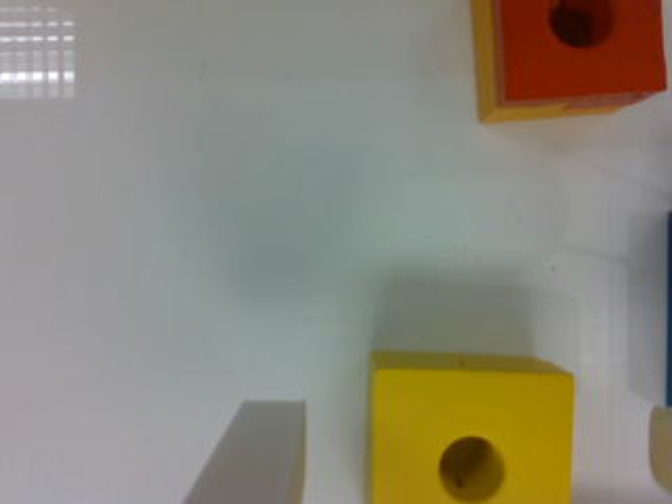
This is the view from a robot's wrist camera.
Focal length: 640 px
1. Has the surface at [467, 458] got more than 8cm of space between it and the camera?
yep
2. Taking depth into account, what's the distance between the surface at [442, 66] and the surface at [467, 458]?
11.2cm
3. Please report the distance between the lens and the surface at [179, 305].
19.0cm
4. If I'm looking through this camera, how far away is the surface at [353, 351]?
19.0cm
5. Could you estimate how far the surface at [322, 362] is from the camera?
19.0cm
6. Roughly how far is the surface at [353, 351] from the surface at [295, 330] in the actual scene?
1.8cm
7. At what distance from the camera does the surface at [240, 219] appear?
18.9cm
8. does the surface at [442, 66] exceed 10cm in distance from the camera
yep
